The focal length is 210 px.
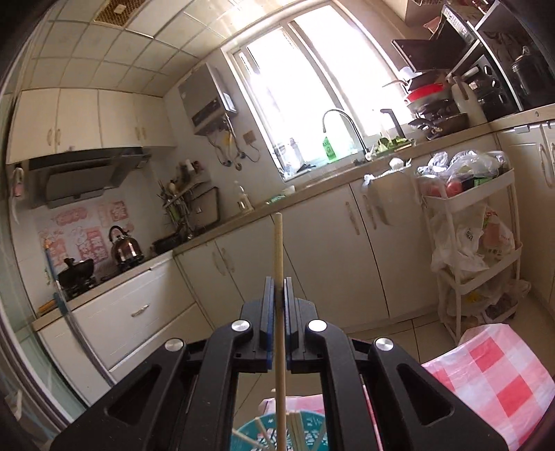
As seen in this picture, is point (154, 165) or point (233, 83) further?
point (154, 165)

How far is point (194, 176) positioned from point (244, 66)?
1088 mm

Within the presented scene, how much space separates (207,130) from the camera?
1511mm

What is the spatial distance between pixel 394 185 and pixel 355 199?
21.8 centimetres

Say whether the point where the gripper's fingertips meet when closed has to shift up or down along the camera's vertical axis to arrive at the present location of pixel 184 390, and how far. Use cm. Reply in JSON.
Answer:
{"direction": "down", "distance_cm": 2.1}

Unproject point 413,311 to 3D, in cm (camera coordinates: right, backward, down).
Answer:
(66.1, -84.6, 38.7)

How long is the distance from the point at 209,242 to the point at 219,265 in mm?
141

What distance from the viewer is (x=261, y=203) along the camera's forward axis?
5.162ft

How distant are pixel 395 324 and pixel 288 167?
4.121 feet

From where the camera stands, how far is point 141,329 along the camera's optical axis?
924 mm

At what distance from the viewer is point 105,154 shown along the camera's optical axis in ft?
3.379

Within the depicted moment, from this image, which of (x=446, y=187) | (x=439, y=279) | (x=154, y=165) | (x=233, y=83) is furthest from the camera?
(x=154, y=165)

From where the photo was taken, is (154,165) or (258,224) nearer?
(258,224)

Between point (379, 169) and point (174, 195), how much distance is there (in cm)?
162.8

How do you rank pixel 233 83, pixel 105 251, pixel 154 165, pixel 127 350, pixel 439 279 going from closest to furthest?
pixel 439 279 < pixel 127 350 < pixel 105 251 < pixel 233 83 < pixel 154 165

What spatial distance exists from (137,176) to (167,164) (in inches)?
13.36

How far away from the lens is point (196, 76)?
132.4cm

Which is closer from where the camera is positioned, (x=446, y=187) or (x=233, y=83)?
(x=446, y=187)

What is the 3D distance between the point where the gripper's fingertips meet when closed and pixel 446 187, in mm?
624

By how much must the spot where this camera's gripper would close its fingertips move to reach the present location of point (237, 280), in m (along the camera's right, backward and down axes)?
(-0.233, -1.036, 0.228)

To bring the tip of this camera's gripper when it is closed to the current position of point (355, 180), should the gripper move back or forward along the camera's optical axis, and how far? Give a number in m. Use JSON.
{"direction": "forward", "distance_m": 0.682}

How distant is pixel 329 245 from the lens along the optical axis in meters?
0.922

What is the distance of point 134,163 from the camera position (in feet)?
4.403

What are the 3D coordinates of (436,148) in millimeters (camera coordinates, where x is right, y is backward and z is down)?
(622, -628, -333)

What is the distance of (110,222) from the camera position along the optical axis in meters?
1.395

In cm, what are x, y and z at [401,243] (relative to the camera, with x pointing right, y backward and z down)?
(51.5, -79.6, 4.4)

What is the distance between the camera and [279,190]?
1.521m
